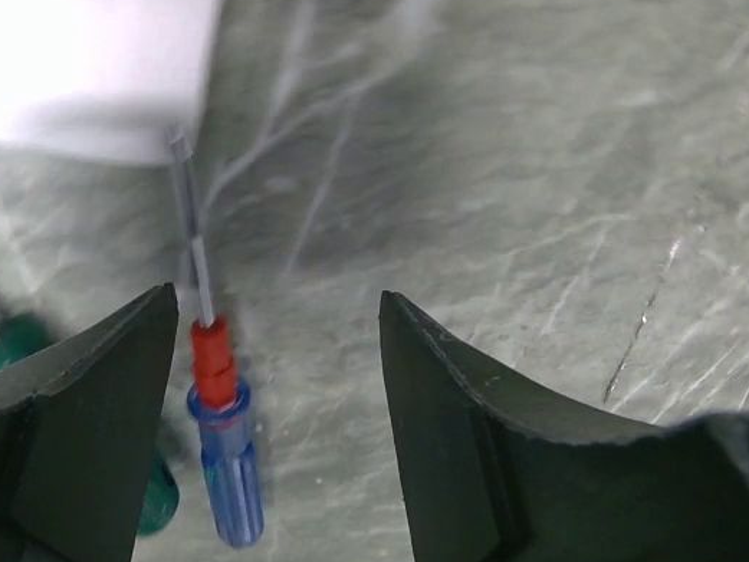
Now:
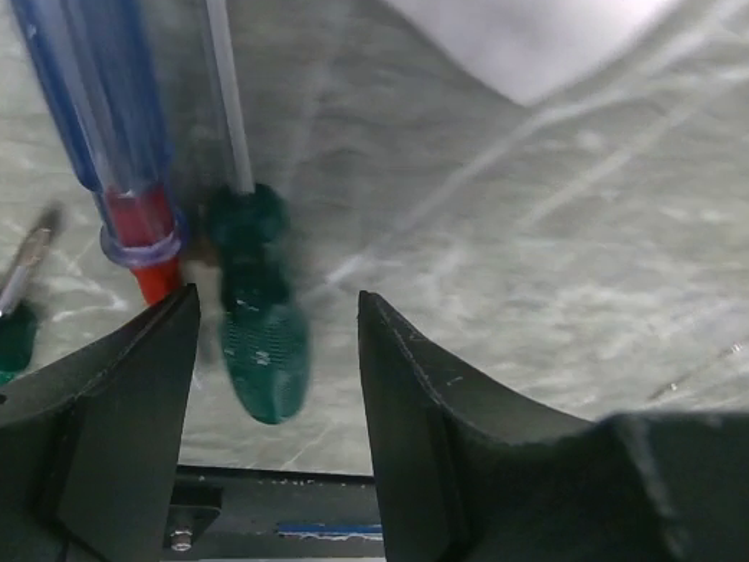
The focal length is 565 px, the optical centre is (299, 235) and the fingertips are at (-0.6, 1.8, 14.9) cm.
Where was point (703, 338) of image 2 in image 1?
[596, 320]
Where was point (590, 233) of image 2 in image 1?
[362, 261]
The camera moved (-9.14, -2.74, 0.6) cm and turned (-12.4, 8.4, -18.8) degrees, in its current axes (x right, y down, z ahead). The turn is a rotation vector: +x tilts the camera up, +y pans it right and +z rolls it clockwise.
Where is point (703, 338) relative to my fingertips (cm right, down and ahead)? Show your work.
Same point in image 1: (596, 320)
Lens distortion: small
Corrected for the turn = (596, 320) rotated by (12.4, -8.4, 18.8) degrees = (473, 268)
Shift in x = 473 − 703 = -230 px
Pixels from centre = 473 − 299 = 174 px
Depth = (focal length × move right − pixels from centre × move ahead) ÷ shift = (565 × (-9.14) − 174 × 0.6) ÷ (-230) = (-5164.1 − 104.4) ÷ (-230) = -5268.5 ÷ (-230) = 22.9 cm
Right of the camera ≈ 16.6 cm
Down from the camera ≈ 4.3 cm
Offset = (right, down, depth) − fingertips = (16.6, 4.3, 22.9) − (-0.6, 1.8, 14.9) = (17.2, 2.5, 8.0) cm
Would the fingertips close on that exact spot? no
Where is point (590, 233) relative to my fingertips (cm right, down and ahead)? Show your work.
Same point in image 1: (362, 261)
Lens distortion: small
Corrected for the turn = (362, 261) rotated by (12.4, -8.4, 18.8) degrees = (289, 146)
Shift in x = 289 − 590 = -301 px
Pixels from centre = 289 − 299 = -10 px
Depth = (focal length × move right − pixels from centre × move ahead) ÷ shift = (565 × (-9.14) − (-10) × 0.6) ÷ (-301) = (-5164.1 − (-6)) ÷ (-301) = -5158.1 ÷ (-301) = 17.1 cm
Right of the camera = (x − centre x) × depth ÷ focal length = (590 − 299) × 17.1 ÷ 565 = 8.8 cm
Down from the camera = (y − centre y) × depth ÷ focal length = (233 − 235) × 17.1 ÷ 565 = -0.1 cm
Offset = (right, down, depth) − fingertips = (8.8, -0.1, 17.1) − (-0.6, 1.8, 14.9) = (9.4, -1.9, 2.2) cm
Would the fingertips close on that exact spot? no
